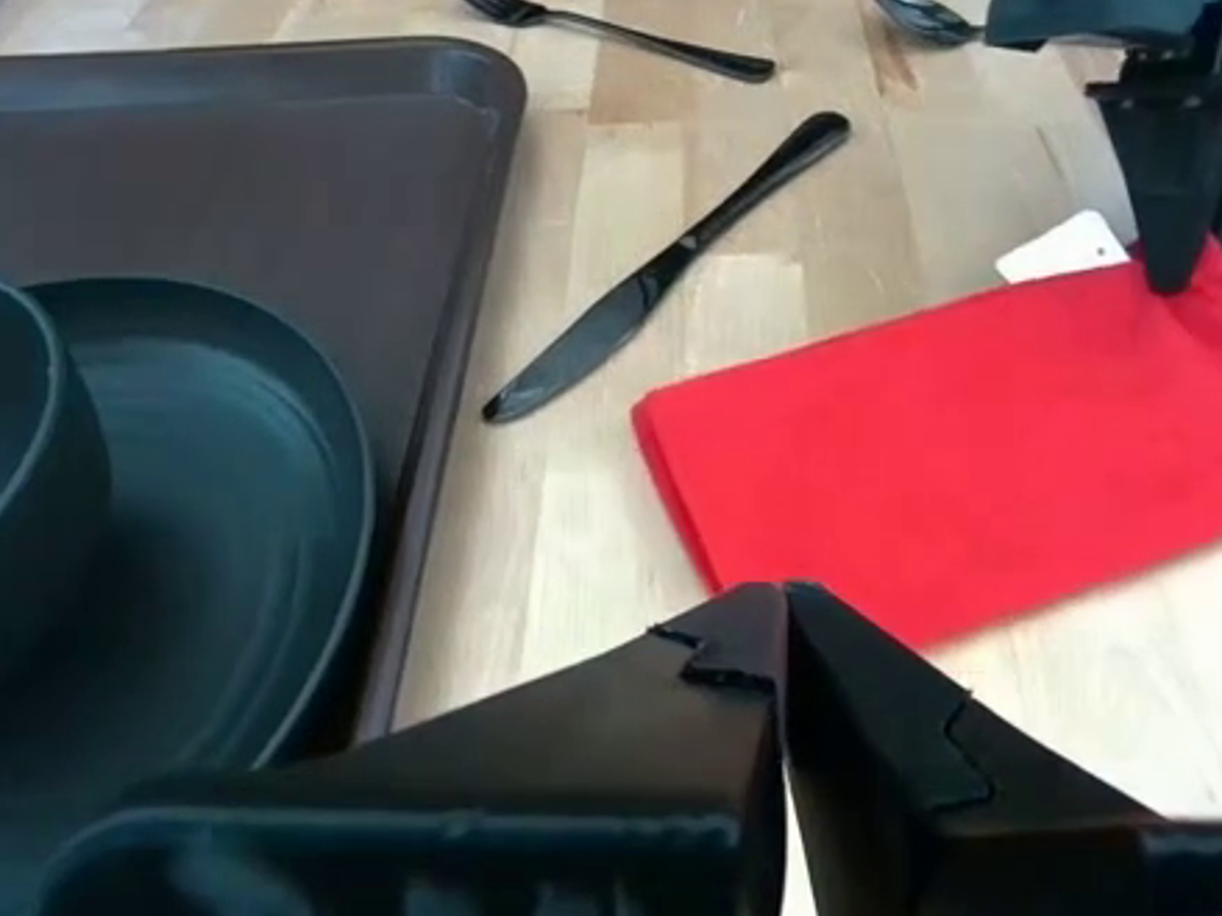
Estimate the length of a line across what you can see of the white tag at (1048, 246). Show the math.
True size ~ 4.2 cm
Edge pixels: (1006, 254), (1110, 235)
Size in the image = sqrt((1110 - 1006)**2 + (254 - 235)**2) = 106 px
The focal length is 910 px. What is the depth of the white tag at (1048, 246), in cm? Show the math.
Depth = focal length * true size / size in the image = 910 * 4.2 / 106 = 36.1 cm
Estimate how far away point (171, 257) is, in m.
0.383
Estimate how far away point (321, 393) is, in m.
0.293
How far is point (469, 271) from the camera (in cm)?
34.1
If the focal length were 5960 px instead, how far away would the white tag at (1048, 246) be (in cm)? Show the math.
Depth = focal length * true size / size in the image = 5960 * 4.2 / 106 = 236.2 cm
